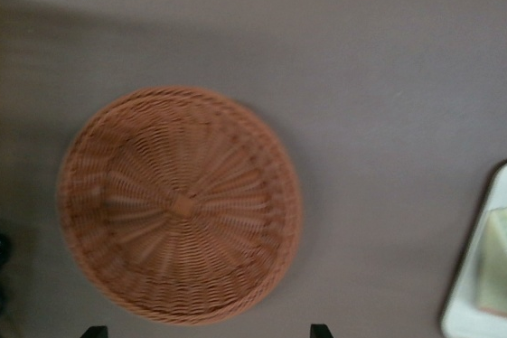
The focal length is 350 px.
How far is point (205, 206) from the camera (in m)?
0.46
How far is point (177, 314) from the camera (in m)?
0.45
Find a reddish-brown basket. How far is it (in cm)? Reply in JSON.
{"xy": [180, 202], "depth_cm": 45.9}
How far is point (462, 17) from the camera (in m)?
0.41
